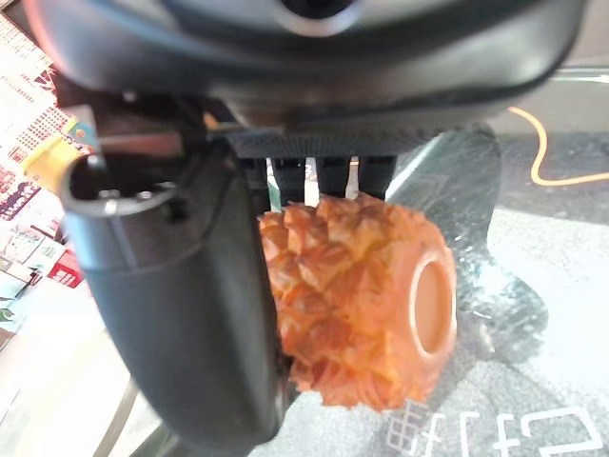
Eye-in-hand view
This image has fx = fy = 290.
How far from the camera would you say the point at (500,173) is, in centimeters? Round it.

It's roughly 22 cm from the lens.

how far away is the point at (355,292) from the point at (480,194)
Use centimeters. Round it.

18 cm

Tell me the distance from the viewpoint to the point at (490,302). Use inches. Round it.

7 in from the camera.

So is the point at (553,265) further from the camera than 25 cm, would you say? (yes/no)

No.

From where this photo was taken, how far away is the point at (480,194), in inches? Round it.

Depth: 8 in.

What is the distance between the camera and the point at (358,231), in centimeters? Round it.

Looks like 10 cm.

